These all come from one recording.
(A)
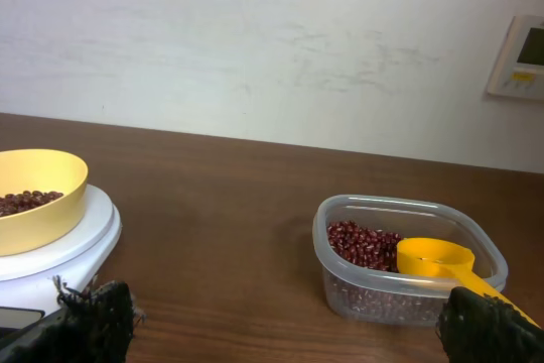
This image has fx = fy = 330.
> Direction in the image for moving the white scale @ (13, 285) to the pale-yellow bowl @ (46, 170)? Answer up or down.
Up.
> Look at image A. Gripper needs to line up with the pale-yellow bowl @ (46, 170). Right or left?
Left.
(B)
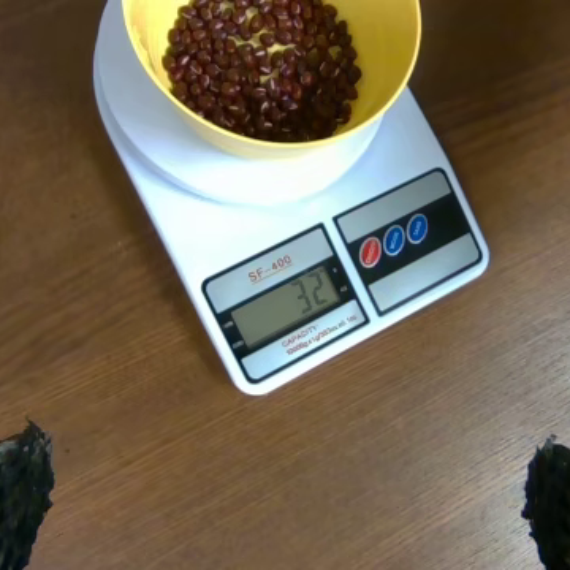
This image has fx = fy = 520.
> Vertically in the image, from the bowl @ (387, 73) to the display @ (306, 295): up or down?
Down.
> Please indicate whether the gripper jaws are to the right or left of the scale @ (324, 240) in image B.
Left.
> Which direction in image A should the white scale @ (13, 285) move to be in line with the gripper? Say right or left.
Right.
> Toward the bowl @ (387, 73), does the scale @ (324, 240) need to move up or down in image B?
Up.
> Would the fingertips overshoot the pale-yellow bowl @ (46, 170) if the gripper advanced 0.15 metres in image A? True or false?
False.
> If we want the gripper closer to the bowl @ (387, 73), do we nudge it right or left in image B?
Right.
